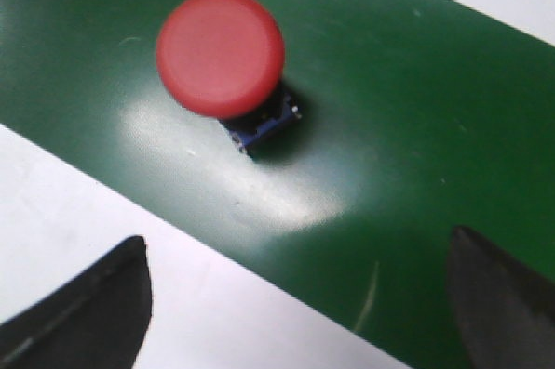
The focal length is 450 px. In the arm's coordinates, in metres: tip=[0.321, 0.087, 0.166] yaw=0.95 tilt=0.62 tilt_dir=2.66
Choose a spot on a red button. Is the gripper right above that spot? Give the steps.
Red button: pixel (220, 43)
Going straight down, the gripper lands at: (321, 263)
Offset right in the picture ≈ -0.021 m
Offset up in the picture ≈ 0.061 m
Picture right, in the arm's axes = (cos(yaw), sin(yaw)) = (cos(0.95), sin(0.95)) = (0.582, 0.813)
Picture up, in the arm's axes = (-sin(yaw), cos(yaw)) = (-0.813, 0.582)
Move = offset right · picture right + offset up · picture up = -0.021 · (0.582, 0.813) + 0.061 · (-0.813, 0.582) = (-0.062, 0.018) m
Goal = tip + move = (0.321, 0.087) + (-0.062, 0.018) = (0.259, 0.105) m
Length of the move = √((-0.062)² + 0.018²) = 0.065 m
Lined up (within 0.02 m)? 0.065 ≥ 0.02, so no
